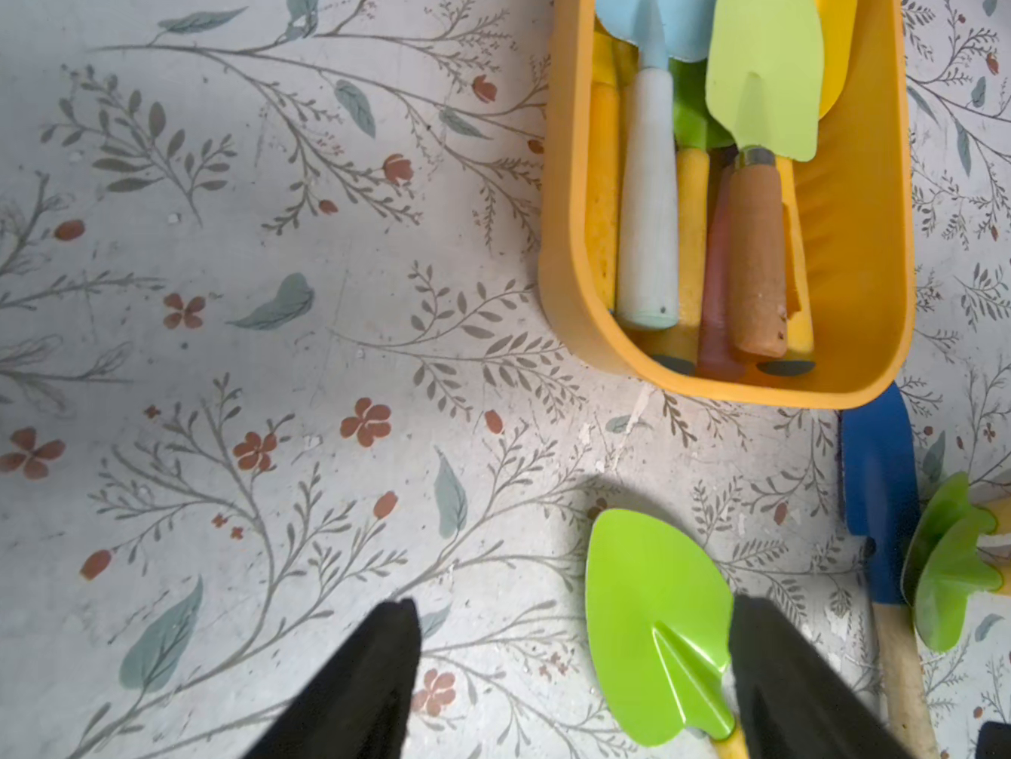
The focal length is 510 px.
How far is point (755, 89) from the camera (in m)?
0.238
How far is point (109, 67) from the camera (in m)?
0.167
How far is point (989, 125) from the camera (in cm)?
37.6
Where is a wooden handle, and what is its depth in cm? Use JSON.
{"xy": [757, 219], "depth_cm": 21.5}
